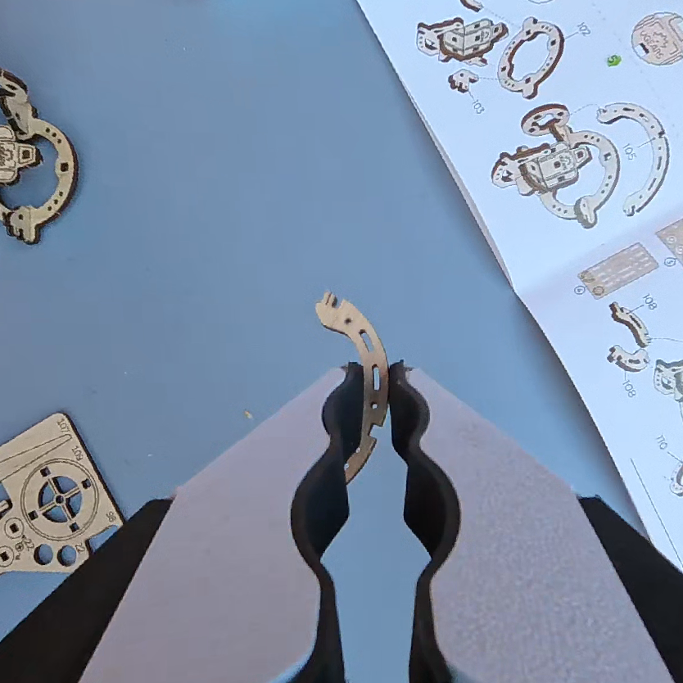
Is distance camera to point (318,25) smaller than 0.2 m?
nope

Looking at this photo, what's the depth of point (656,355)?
21.1 cm

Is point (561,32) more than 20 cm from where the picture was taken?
yep

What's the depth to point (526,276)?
23.3 cm

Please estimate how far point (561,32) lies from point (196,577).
23.3 cm

